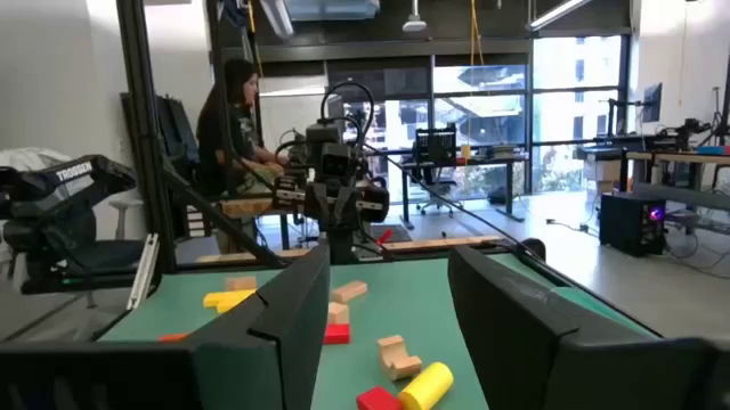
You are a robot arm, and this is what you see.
Tell me the sideways distance I'd have to cover to line up with the red block seen at x=338, y=330.
A. 4.5 centimetres to the left
B. 4.5 centimetres to the right
A
What translation, sideways and vertical only, points the jaws at the yellow bar seen at x=429, y=386?
A. 5.4 centimetres to the left, 24.0 centimetres down
B. 5.4 centimetres to the left, 24.0 centimetres up
C. 5.4 centimetres to the right, 24.0 centimetres up
D. 5.4 centimetres to the right, 24.0 centimetres down
D
Given the gripper's current pointing direction, how far ahead of the fingertips is the red block seen at x=338, y=330?
A. 90.7 centimetres
B. 31.6 centimetres
C. 53.5 centimetres
B
How far must I push the gripper forward so the fingertips line up with the yellow bar seen at x=429, y=386?
A. 31.1 centimetres
B. 18.2 centimetres
C. 90.4 centimetres
D. 53.0 centimetres
B
